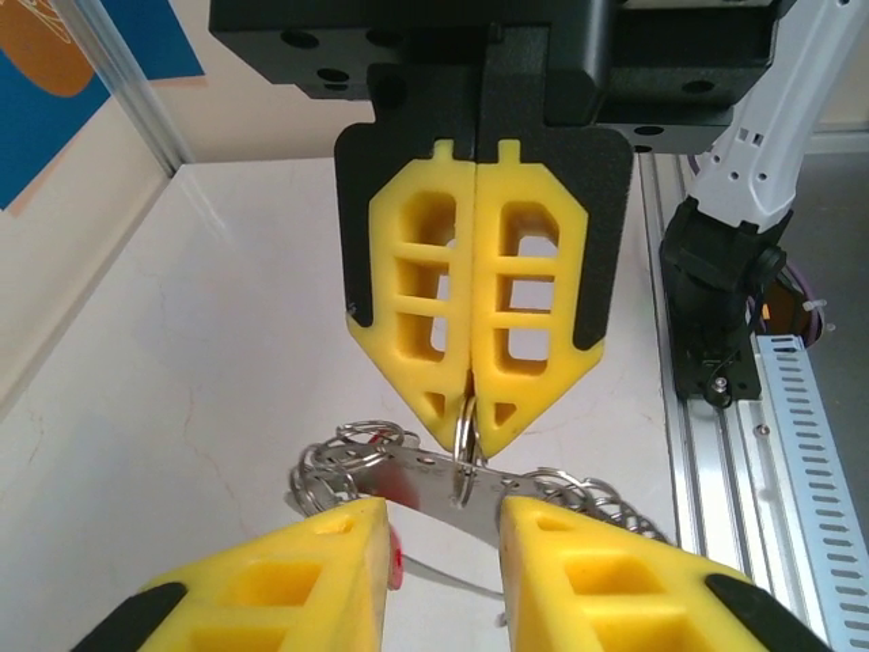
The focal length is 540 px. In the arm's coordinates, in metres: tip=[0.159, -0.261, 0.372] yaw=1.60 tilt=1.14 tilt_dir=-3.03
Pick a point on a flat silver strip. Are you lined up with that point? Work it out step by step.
Flat silver strip: pixel (428, 478)
Where the gripper would land if lowered straight down: below the image
Gap right in the image ≈ -0.007 m
Gap up in the image ≈ 0.017 m
Image right, in the arm's axes = (cos(yaw), sin(yaw)) = (cos(1.60), sin(1.60)) = (-0.029, 1.000)
Image up, in the arm's axes = (-sin(yaw), cos(yaw)) = (-1.000, -0.029)
Move = gap right × image right + gap up × image up = -0.007 × (-0.029, 1.000) + 0.017 × (-1.000, -0.029) = (-0.017, -0.007) m
New position = tip + move = (0.159, -0.261) + (-0.017, -0.007) = (0.142, -0.268) m
Distance to move = √((-0.017)² + (-0.007)²) = 0.018 m
Lined up (within 0.02 m)? 0.018 < 0.02, so yes
